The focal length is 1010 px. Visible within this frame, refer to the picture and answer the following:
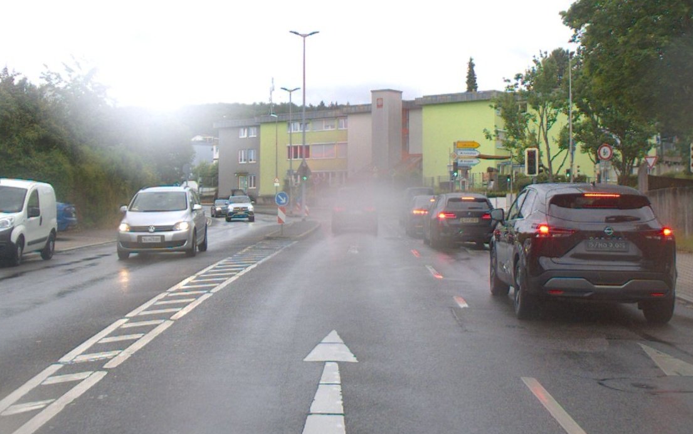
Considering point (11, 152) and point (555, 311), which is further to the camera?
point (11, 152)

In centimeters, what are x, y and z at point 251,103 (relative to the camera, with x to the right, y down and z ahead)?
(-301, -344, 3209)

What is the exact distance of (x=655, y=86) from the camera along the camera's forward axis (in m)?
31.7

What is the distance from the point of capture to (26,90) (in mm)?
35856

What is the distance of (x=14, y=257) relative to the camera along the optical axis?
68.0 feet

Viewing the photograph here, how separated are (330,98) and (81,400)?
25608mm

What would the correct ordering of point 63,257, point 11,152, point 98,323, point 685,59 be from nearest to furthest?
point 98,323 < point 63,257 < point 685,59 < point 11,152

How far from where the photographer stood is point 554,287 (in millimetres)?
11450

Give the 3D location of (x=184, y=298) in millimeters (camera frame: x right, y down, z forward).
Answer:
(-2158, 1032, 13447)

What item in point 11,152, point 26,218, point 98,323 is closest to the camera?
point 98,323

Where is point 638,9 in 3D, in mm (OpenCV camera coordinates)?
(9227, -6230, 31939)

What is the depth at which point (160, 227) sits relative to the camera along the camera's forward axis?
75.1 feet

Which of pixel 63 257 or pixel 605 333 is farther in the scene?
pixel 63 257

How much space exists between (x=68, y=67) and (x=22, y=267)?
55782 mm

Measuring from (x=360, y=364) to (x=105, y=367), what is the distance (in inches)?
82.0

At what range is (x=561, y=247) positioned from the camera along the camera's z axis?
1148cm

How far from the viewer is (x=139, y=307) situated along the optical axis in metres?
12.5

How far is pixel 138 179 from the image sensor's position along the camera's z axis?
48947 millimetres

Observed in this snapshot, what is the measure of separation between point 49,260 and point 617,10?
18.7m

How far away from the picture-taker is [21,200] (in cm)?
2230

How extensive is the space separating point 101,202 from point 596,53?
20803mm

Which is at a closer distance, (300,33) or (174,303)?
(174,303)

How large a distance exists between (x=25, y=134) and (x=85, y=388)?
29.2 metres
